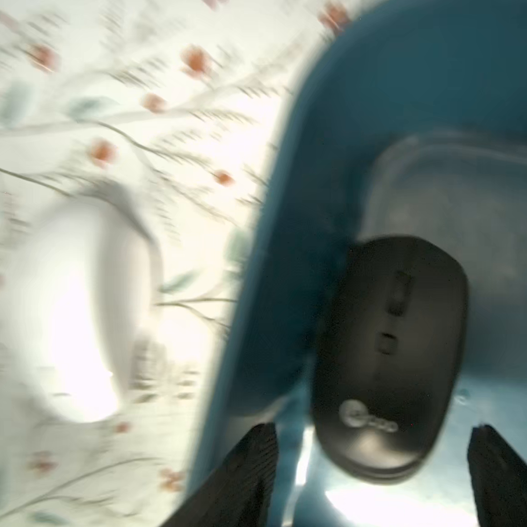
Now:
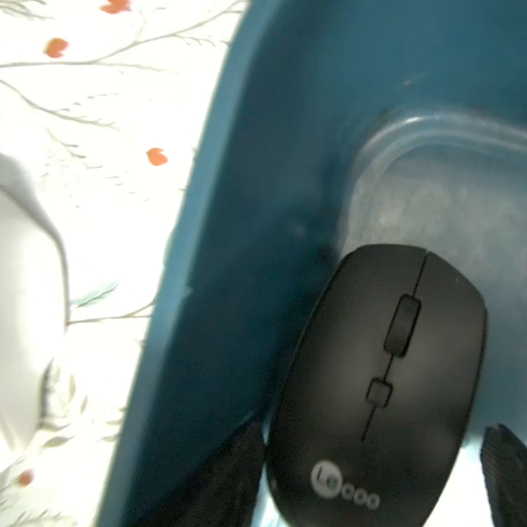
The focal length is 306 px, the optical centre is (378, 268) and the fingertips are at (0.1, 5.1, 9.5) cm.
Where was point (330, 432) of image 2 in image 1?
[353, 377]
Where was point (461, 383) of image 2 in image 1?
[450, 334]
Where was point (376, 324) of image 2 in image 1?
[382, 294]
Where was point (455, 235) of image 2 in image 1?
[452, 227]
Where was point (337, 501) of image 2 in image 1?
[364, 429]
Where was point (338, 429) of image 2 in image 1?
[358, 374]
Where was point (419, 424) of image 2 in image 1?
[420, 366]
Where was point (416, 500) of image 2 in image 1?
[425, 423]
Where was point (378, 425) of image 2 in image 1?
[388, 367]
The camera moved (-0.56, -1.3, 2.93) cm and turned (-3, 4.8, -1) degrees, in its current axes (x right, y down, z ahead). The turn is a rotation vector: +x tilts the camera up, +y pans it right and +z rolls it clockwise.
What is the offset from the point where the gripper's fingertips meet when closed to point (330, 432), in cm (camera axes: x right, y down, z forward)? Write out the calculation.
Match in image 1: (353, 377)
Lens distortion: small
Without the rotation = (353, 377) rotated by (3, -4.8, 1) degrees = (326, 360)
Shift in y = 360 - 432 = -72 px
Pixels from centre = 360 - 268 = 92 px
Depth = (focal length * move down - pixels from centre * move ahead) / shift = (306 * (-1.3) - 92 * 2.93) / (-72) = (-397.8 - 269.56) / (-72) = -667.36 / (-72) = 9.3 cm
Right of the camera ~ -1.4 cm
Down from the camera ~ 4.6 cm
Offset = (right, down, depth) - fingertips = (-1.4, 4.6, 9.3) - (0.1, 5.1, 9.5) = (-1.5, -0.5, -0.2) cm
Between the fingers? yes
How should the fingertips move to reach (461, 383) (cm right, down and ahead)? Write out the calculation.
Match in image 1: (450, 334)
Lens distortion: small
Without the rotation = (450, 334) rotated by (3, -4.8, 1) degrees = (422, 317)
Shift in y = 317 - 383 = -66 px
Pixels from centre = 317 - 268 = 49 px
Depth = (focal length * move down - pixels from centre * move ahead) / shift = (306 * (-1.3) - 49 * 2.93) / (-66) = (-397.8 - 143.57) / (-66) = -541.37 / (-66) = 8.2 cm
Right of the camera ~ 2.2 cm
Down from the camera ~ 2.9 cm
Offset = (right, down, depth) - fingertips = (2.2, 2.9, 8.2) - (0.1, 5.1, 9.5) = (2.1, -2.2, -1.3) cm
Between the fingers? no
